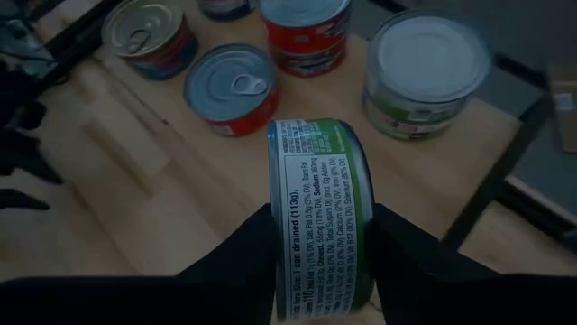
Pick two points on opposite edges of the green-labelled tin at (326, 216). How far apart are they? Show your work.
Physical size ≈ 3.0 cm
Opposite edges: (274, 220), (372, 214)
Size in the image = √((372 − 274)² + (220 − 214)²) = 98 px
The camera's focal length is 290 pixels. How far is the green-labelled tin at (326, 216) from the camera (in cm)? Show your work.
Distance = focal length × physical size / size in the image = 290 × 3.0 / 98 = 8.9 cm
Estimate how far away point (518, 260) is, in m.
0.342
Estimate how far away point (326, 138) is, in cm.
10.2
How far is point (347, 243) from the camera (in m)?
0.088
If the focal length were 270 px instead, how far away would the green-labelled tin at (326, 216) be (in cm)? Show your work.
Distance = focal length × physical size / size in the image = 270 × 3.0 / 98 = 8.3 cm
